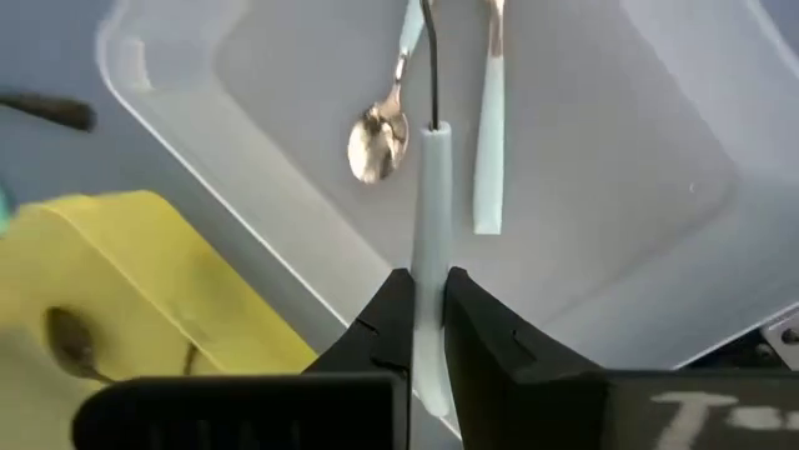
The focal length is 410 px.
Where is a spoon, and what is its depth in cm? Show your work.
Location: (70, 343)
Endpoints: (53, 308), (89, 379)
Size in pixels = √((89 − 53)² + (379 − 308)²) = 80 px
True size ≈ 5.7 cm
Depth = focal length × true size ÷ size in pixels = 410 × 5.7 ÷ 80 = 29.2 cm
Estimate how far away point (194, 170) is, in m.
0.17
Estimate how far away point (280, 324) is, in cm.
25.8
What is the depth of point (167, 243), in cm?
22.4
